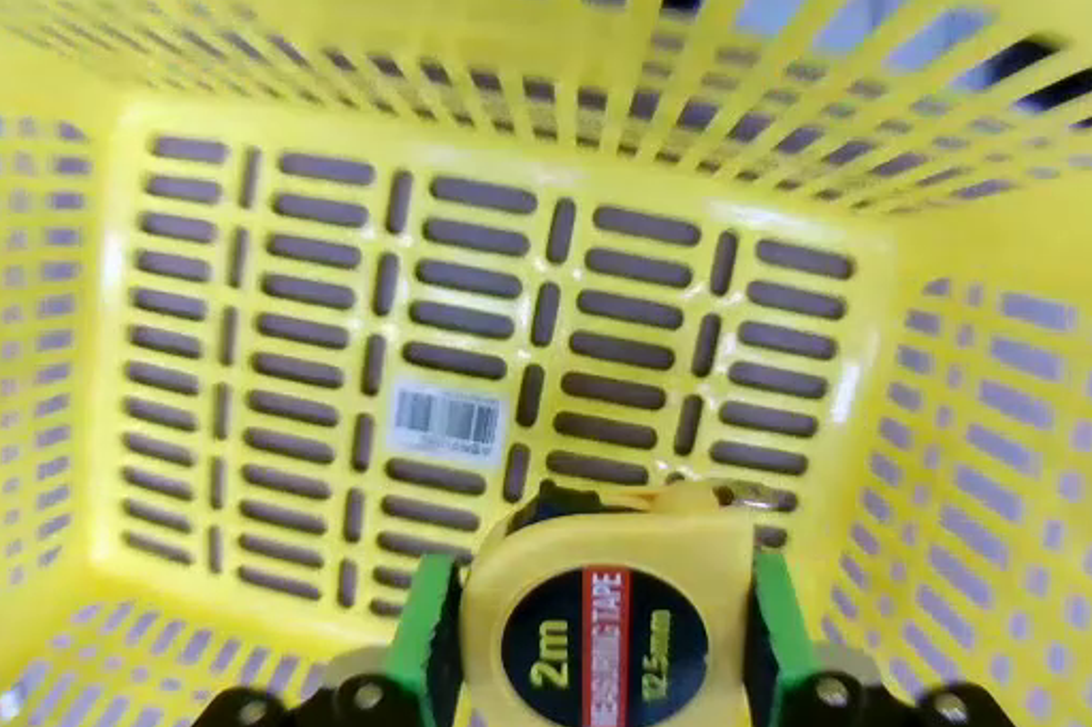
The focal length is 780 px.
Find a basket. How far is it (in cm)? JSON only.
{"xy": [293, 312], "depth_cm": 24.8}
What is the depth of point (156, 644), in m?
0.238
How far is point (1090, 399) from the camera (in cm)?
15.3
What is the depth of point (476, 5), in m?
0.119
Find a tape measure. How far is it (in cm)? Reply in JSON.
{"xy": [598, 612], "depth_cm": 12.5}
